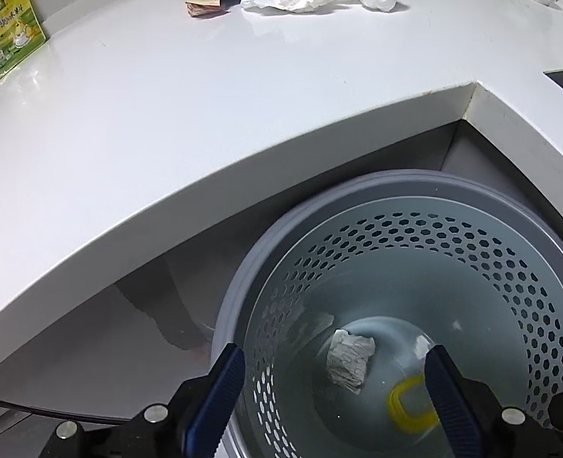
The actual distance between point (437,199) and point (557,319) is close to 13.8 cm.
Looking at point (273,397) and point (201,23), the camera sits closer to point (273,397).
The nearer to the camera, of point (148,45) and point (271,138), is point (271,138).
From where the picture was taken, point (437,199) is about 22.3 cm away.
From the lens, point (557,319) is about 18.0 cm away.
